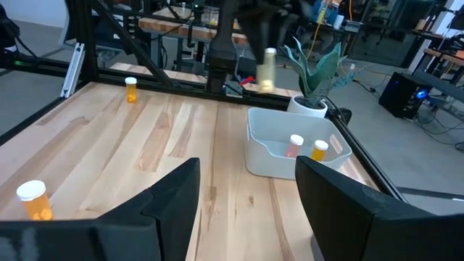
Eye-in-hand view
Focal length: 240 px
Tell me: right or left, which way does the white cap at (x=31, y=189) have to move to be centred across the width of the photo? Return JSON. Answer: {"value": "right"}
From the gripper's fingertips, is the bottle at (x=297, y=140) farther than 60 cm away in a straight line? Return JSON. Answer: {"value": false}
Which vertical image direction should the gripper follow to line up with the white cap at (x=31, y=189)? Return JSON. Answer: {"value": "down"}
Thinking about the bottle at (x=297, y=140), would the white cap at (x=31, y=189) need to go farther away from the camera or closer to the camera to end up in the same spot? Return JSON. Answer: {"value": "farther"}
